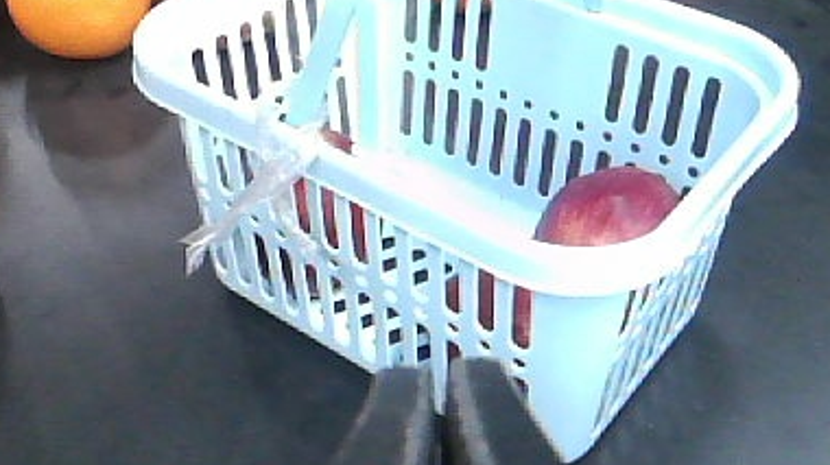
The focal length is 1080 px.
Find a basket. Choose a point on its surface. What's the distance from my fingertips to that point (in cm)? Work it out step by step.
Where the fingertips would meet: at (441, 437), depth ≈ 12.0 cm
Basket: at (481, 70), depth ≈ 59.6 cm
Forward = object depth - fingertip depth = 59.6 - 12.0 = 47.6 cm
Right of the fingertips ≈ 2.3 cm
Down from the fingertips ≈ -8.4 cm
Straight-line distance = √(forward² + right² + down²) = √(47.6² + 2.3² + (-8.4)²) = 48.4 cm
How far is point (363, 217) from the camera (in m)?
0.428
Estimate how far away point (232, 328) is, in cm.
55.7
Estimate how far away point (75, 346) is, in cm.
54.6
